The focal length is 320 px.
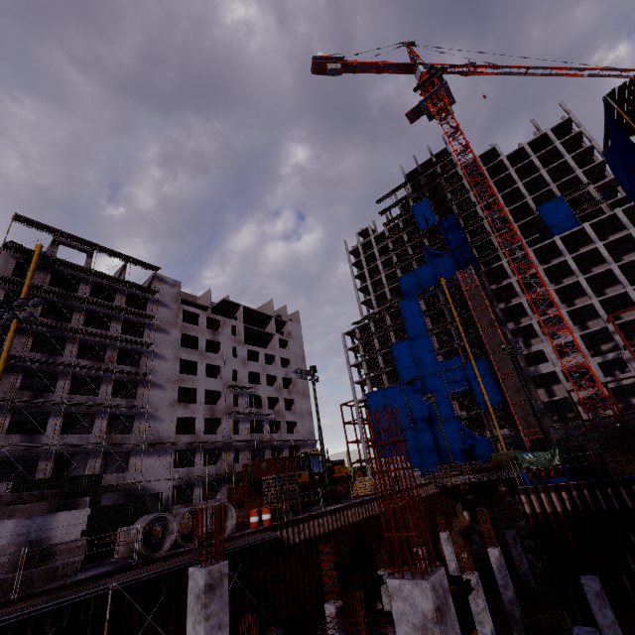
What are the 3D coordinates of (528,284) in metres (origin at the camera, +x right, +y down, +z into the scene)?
(37.60, -5.93, 56.62)

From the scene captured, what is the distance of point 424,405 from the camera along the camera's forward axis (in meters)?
56.4

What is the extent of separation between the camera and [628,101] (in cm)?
1521

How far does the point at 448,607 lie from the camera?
4.19m

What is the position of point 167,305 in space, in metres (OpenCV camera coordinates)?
(-22.07, -1.82, 46.62)

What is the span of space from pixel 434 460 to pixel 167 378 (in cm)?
4416

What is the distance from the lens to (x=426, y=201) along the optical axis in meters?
72.7

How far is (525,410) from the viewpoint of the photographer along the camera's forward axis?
46.3 m

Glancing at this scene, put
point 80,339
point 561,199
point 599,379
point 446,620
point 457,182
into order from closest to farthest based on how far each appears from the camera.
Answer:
point 446,620 → point 80,339 → point 599,379 → point 561,199 → point 457,182

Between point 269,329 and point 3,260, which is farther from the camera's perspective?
point 269,329

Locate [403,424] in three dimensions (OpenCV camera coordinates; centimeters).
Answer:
(1579, 1962, 5841)

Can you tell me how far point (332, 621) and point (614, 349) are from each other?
54874 mm

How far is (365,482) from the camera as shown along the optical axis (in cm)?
2958

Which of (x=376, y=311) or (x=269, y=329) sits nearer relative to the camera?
(x=269, y=329)

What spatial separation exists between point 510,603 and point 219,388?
3979 centimetres

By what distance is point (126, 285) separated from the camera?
42312 millimetres

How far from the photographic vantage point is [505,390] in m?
48.6

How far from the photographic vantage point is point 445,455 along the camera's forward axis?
172ft

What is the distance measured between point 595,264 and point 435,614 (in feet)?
214

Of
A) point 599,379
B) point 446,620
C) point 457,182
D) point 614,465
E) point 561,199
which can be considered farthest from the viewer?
point 457,182

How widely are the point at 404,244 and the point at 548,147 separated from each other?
109ft

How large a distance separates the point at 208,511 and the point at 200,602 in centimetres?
1226

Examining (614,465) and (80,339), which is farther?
(80,339)
